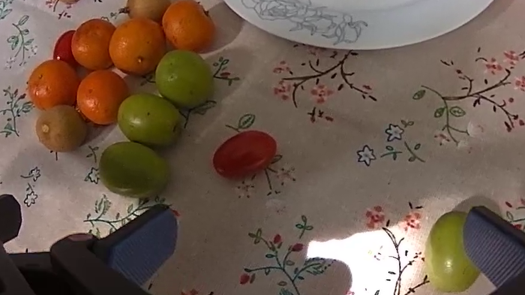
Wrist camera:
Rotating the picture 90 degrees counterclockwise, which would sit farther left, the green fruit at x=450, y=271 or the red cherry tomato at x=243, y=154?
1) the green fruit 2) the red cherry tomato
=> 2
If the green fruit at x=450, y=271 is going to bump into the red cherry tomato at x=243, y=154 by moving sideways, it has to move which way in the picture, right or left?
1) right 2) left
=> 2
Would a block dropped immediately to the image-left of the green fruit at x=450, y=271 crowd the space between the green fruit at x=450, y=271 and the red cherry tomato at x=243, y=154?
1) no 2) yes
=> 2
